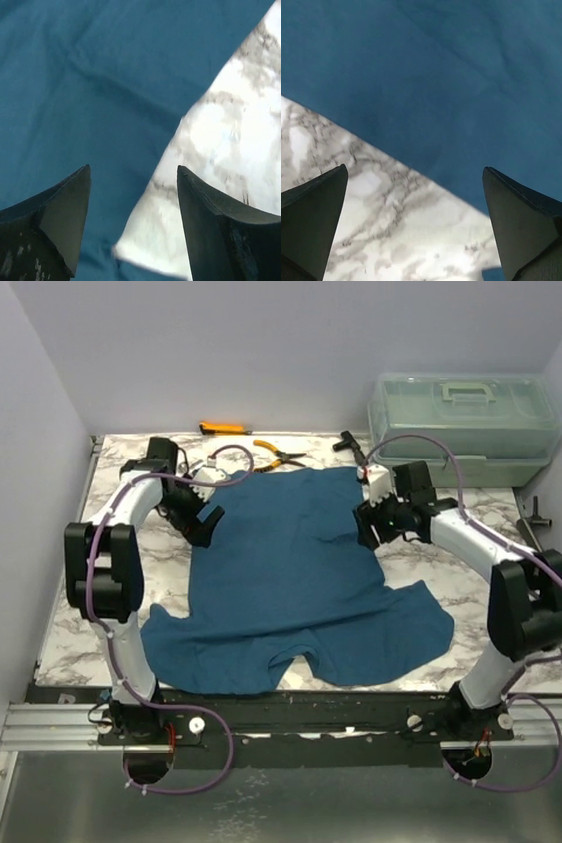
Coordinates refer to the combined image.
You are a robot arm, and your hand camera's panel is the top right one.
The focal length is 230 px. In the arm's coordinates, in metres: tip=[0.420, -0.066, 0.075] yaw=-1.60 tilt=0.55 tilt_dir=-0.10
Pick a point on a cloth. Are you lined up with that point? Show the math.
Cloth: at (470, 70)
Spot straight below the gripper: (414, 146)
Gap right in the picture ≈ 0.043 m
Gap up in the picture ≈ 0.062 m
Picture right, in the arm's axes = (cos(yaw), sin(yaw)) = (cos(-1.60), sin(-1.60)) = (-0.029, -1.000)
Picture up, in the arm's axes = (-sin(yaw), cos(yaw)) = (1.000, -0.029)
Move = gap right × picture right + gap up × picture up = 0.043 × (-0.029, -1.000) + 0.062 × (1.000, -0.029) = (0.061, -0.045) m
Goal = tip + move = (0.420, -0.066) + (0.061, -0.045) = (0.481, -0.111) m
Distance to move = √(0.061² + (-0.045)²) = 0.076 m
Lined up (within 0.02 m)? 0.076 ≥ 0.02, so no
